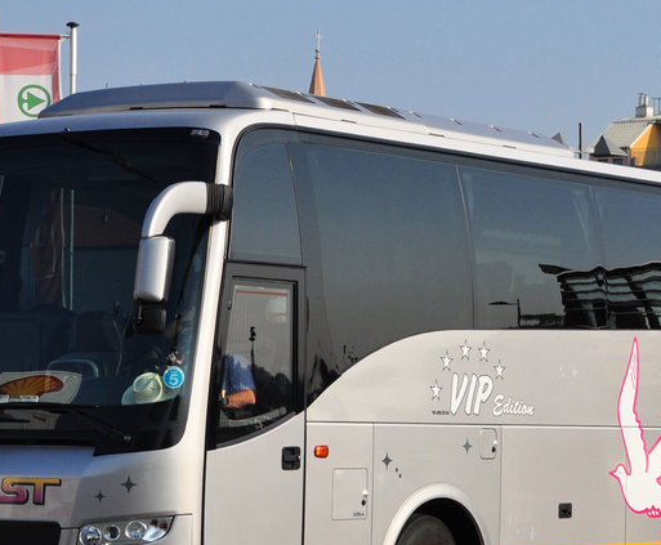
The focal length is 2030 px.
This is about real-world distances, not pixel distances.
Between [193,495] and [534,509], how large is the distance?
366cm

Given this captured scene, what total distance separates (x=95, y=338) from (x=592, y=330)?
4.74m

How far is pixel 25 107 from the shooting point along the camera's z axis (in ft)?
123

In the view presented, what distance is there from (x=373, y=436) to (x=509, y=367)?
175 cm

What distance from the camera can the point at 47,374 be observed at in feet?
38.1

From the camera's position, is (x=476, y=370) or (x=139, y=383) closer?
(x=139, y=383)

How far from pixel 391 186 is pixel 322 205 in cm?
82

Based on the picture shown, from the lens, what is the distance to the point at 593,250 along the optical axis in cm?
1528

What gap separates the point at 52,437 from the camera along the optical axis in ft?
37.6

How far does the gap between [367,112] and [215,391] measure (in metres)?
2.87

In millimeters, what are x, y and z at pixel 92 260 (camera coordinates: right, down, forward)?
(-1397, -68, 11878)

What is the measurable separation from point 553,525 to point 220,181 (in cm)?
415

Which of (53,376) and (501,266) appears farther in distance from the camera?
(501,266)

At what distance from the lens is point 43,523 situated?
37.3 feet

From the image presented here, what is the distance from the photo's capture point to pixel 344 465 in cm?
1246

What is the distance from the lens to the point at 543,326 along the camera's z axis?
14528mm

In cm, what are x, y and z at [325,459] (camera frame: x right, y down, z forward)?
(-3, 113, 1232)

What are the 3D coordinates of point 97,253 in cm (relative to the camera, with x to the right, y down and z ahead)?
(-137, -11, 1189)

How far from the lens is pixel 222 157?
11.9 metres

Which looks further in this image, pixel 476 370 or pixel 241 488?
pixel 476 370

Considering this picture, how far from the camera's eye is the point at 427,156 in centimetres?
1386
